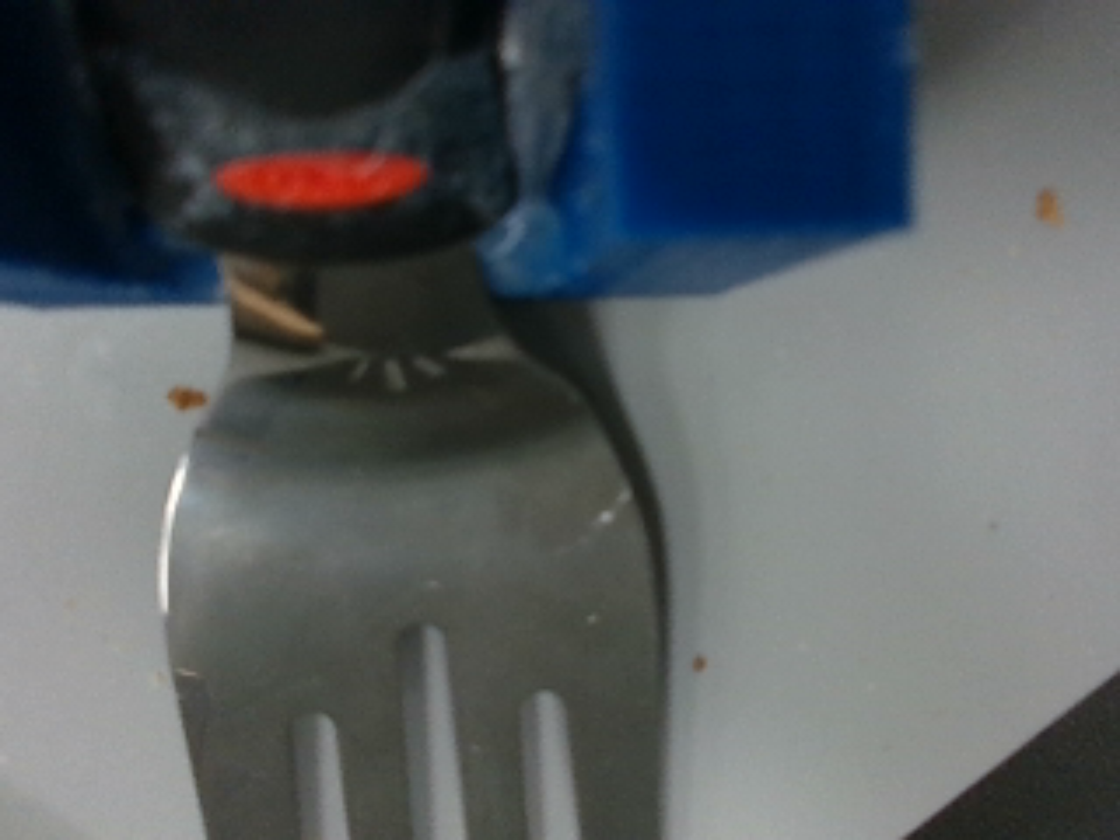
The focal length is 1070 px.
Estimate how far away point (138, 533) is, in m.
0.09
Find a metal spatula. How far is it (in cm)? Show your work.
Position in the image: (376, 495)
Endpoints: (166, 546), (649, 546)
Size in the image = 649 - 166 = 483 px
True size ≈ 4.0 cm
Distance from the camera = focal length * true size / size in the image = 1070 * 4.0 / 483 = 8.9 cm
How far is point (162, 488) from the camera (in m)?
0.09
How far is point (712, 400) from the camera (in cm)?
9.5
